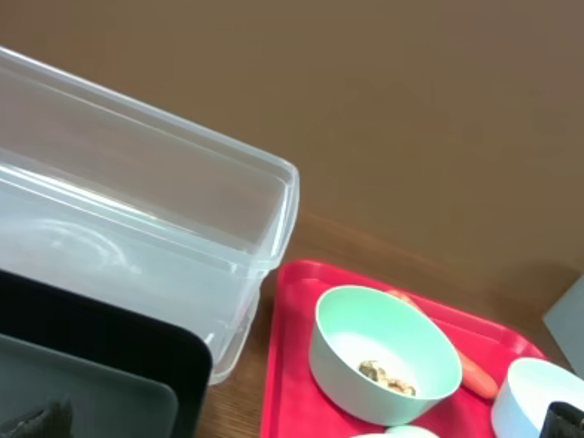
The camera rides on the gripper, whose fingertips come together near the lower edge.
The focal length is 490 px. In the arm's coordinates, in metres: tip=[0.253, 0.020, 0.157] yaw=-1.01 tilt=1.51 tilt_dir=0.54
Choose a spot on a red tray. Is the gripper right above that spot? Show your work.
Red tray: pixel (306, 425)
Spot straight below the gripper: below the image
Error right in the image ≈ 0.068 m
Error up in the image ≈ 0.158 m
Image right, in the arm's axes = (cos(yaw), sin(yaw)) = (cos(-1.01), sin(-1.01)) = (0.532, -0.847)
Image up, in the arm's axes = (-sin(yaw), cos(yaw)) = (0.847, 0.532)
Move = error right * image right + error up * image up = 0.068 * (0.532, -0.847) + 0.158 * (0.847, 0.532) = (0.170, 0.026) m
Target = tip + move = (0.253, 0.020) + (0.170, 0.026) = (0.423, 0.046) m
Distance to move = sqrt(0.170^2 + 0.026^2) = 0.172 m
Lined up (within 0.02 m)? 0.172 >= 0.02, so no
